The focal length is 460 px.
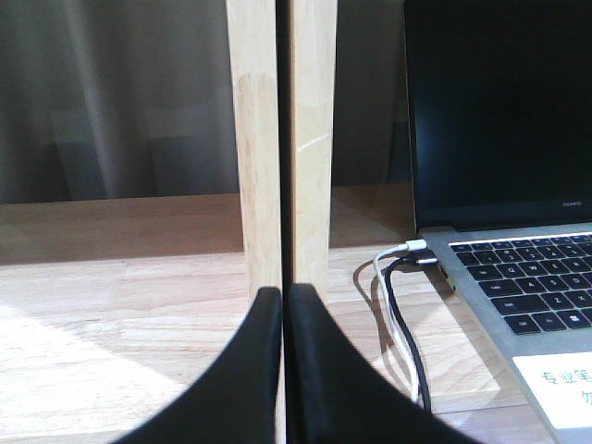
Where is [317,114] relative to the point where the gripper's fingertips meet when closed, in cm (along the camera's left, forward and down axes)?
(-1.2, 5.8, -6.5)

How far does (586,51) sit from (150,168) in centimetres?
51.1

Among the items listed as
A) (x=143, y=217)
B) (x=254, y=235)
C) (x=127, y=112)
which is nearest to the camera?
(x=254, y=235)

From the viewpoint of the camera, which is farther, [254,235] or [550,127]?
[550,127]

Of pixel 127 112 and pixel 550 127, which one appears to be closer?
pixel 550 127

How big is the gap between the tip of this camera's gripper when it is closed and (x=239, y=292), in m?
0.26

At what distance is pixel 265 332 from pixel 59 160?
23.43 inches

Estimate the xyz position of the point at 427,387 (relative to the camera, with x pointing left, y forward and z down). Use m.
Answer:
(-0.088, 0.286, 0.114)

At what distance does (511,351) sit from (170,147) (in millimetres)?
463

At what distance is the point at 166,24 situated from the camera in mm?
535

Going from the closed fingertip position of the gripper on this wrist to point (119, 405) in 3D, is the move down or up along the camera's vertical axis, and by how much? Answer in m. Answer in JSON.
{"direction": "down", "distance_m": 0.093}

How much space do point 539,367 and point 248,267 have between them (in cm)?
20.8

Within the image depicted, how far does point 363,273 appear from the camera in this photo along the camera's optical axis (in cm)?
39.5

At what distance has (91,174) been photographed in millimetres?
618

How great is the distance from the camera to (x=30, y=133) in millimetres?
590

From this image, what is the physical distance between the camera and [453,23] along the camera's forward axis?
1.381 feet

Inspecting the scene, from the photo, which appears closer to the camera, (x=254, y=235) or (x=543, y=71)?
(x=254, y=235)

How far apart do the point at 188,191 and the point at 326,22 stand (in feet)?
1.61

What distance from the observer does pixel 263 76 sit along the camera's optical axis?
17.2 centimetres

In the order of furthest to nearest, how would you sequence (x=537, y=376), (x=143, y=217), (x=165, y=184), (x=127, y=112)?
(x=165, y=184) → (x=127, y=112) → (x=143, y=217) → (x=537, y=376)

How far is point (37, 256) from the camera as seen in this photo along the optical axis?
0.42 metres

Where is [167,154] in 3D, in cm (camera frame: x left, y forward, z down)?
(15.9, 61.3, -6.5)

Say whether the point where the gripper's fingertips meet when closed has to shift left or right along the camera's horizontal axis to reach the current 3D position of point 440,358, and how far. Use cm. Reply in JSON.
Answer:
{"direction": "right", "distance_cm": 10.4}

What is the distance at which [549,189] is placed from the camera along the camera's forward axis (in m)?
0.44

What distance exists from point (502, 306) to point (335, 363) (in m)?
0.30

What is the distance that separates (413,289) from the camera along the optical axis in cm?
37.6

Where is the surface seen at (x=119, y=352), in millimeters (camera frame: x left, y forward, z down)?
(114, 316, 103)
